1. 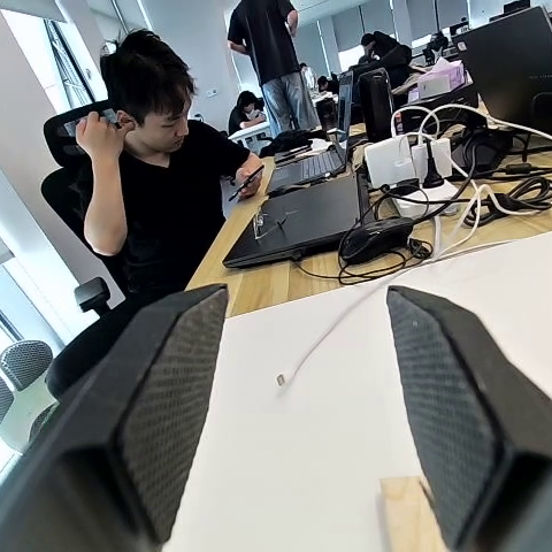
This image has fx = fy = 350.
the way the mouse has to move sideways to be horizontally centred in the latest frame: left.
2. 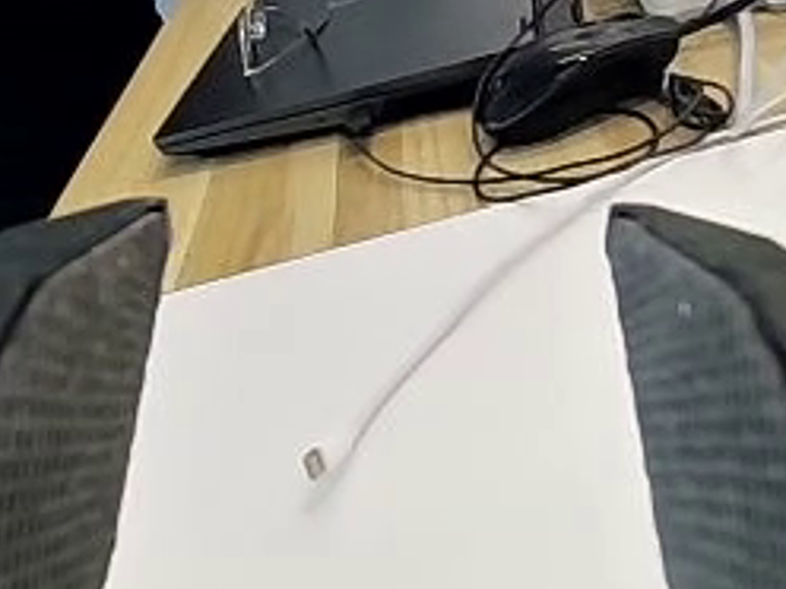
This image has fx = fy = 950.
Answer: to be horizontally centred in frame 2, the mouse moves left.
